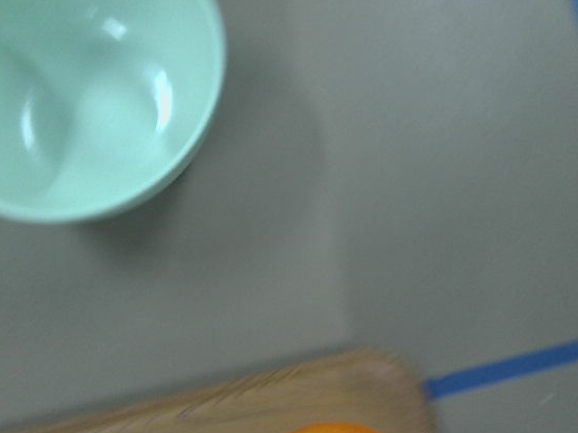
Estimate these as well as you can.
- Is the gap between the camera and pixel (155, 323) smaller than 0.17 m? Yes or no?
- no
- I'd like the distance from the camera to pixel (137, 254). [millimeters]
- roughly 276 mm
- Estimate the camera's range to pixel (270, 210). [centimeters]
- roughly 28.6 cm
